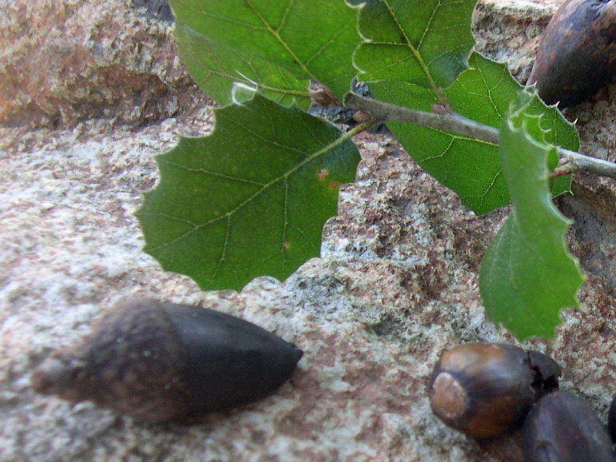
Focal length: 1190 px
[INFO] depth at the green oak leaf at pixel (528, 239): 7 inches
